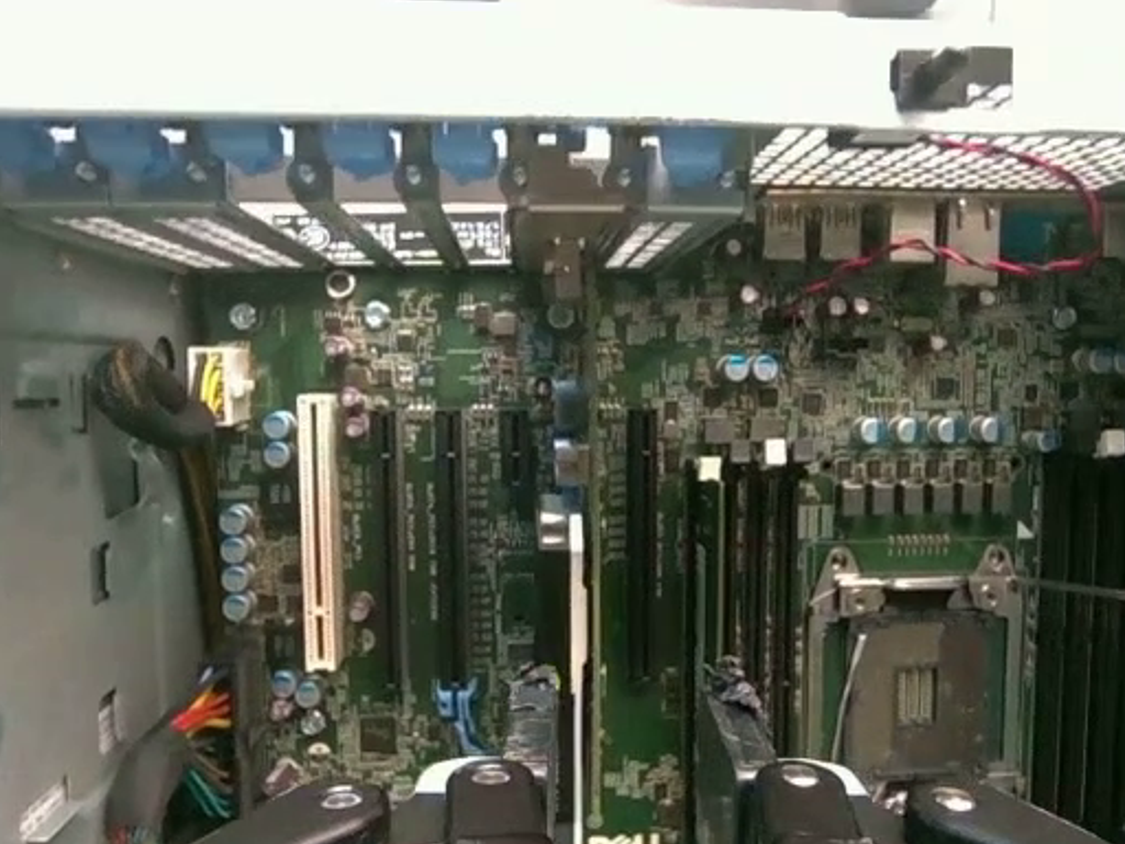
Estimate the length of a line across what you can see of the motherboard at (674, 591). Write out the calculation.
True size ≈ 26.9 cm
Edges: (236, 627), (1035, 563)
Apparent size = √((1035 - 236)² + (627 - 563)²) = 802 px
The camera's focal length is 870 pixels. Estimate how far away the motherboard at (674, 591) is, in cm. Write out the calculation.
Distance from the camera = focal length × true size / apparent size = 870 × 26.9 / 802 = 29.2 cm
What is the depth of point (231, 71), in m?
0.12
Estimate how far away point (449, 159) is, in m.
0.16
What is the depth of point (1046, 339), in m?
0.29
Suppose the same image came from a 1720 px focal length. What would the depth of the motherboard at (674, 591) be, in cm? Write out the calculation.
Distance from the camera = focal length × true size / apparent size = 1720 × 26.9 / 802 = 57.7 cm
